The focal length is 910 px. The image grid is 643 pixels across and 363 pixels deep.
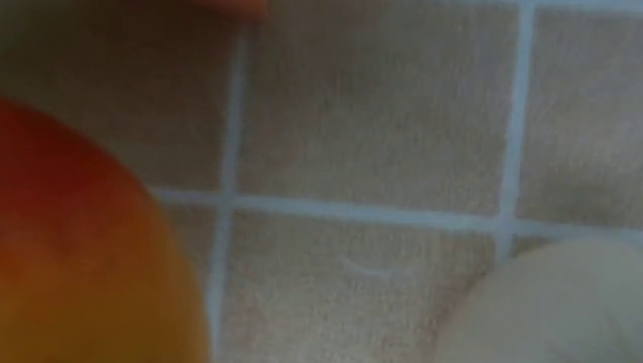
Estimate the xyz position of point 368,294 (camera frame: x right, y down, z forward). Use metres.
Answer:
(0.009, 0.021, 0.169)

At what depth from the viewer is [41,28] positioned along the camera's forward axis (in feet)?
0.555

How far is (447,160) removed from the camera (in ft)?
0.563

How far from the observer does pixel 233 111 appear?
17.1 cm

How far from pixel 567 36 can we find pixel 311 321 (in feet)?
0.232

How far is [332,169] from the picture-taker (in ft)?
0.559

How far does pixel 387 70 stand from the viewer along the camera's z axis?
17.3 centimetres

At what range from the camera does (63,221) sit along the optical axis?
0.109 meters

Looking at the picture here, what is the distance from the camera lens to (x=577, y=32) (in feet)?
0.575

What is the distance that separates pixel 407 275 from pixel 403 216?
0.011m

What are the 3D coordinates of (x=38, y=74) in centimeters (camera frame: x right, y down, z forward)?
(-5.2, -2.0, 16.8)

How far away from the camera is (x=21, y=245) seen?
100 millimetres

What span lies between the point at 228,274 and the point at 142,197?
0.040 metres

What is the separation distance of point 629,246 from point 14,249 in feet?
0.339

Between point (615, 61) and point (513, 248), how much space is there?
39 millimetres

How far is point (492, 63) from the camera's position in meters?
0.174

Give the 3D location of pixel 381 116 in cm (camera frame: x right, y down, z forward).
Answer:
(1.1, -1.2, 17.2)

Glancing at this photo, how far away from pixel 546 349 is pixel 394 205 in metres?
0.042
